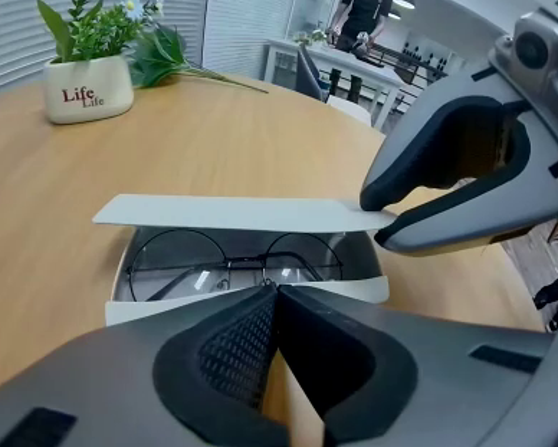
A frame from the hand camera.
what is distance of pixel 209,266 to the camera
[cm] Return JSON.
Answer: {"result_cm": 13.2}
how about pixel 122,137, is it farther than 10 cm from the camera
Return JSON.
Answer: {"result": true}
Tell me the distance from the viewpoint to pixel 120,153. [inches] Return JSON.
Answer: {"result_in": 7.4}
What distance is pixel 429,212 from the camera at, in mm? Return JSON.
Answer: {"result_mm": 94}
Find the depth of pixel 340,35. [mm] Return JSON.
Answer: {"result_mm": 1669}
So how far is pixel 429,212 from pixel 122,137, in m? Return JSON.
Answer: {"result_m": 0.293}
